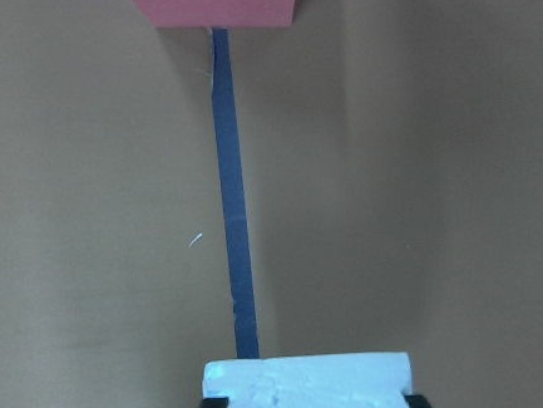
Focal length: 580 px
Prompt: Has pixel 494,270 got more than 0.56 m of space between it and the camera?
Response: No.

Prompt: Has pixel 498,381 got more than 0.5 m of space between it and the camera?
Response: No.

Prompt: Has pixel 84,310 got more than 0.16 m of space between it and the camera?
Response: Yes.

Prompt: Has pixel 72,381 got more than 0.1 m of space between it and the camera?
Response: Yes.

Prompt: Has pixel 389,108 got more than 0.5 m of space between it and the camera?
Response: No.

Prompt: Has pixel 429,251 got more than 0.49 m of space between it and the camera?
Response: No.

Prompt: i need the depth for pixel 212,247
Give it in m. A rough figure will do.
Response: ~0.25 m.

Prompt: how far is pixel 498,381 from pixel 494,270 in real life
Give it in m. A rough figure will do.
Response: ~0.05 m.

